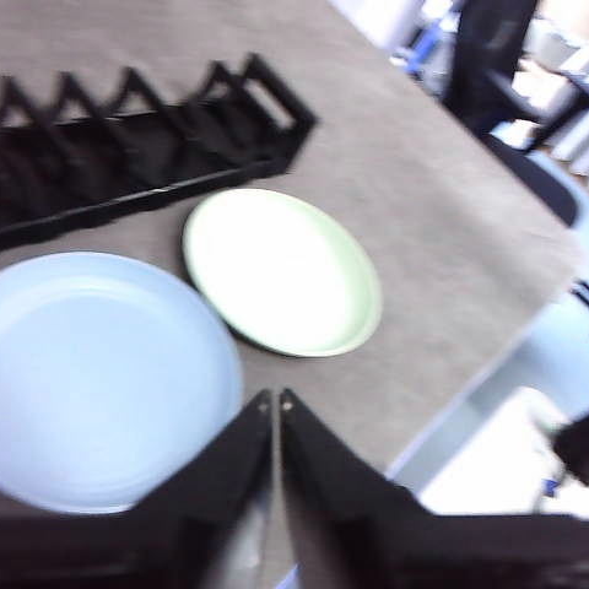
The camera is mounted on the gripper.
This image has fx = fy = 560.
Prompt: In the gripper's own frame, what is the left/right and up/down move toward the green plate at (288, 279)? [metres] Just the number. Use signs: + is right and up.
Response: [0.013, -0.104]

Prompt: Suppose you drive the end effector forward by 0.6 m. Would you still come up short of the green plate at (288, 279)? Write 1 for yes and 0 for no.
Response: 0

